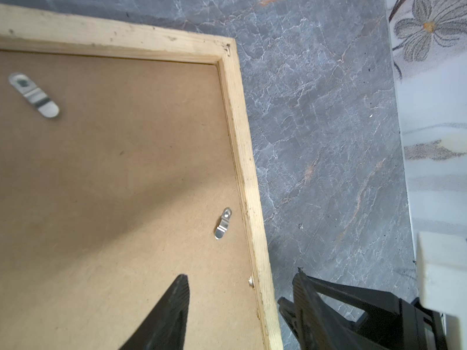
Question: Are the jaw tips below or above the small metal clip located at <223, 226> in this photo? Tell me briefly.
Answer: The jaw tips appear below the small metal clip located at <223, 226> in the photo.

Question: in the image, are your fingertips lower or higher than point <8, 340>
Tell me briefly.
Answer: In the image, the fingertips appear higher than point <8, 340>.

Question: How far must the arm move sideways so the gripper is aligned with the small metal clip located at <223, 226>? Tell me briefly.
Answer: Approximately 1.4 cm to the left.

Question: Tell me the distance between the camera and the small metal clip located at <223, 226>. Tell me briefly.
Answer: Somewhere near 15.5 cm.

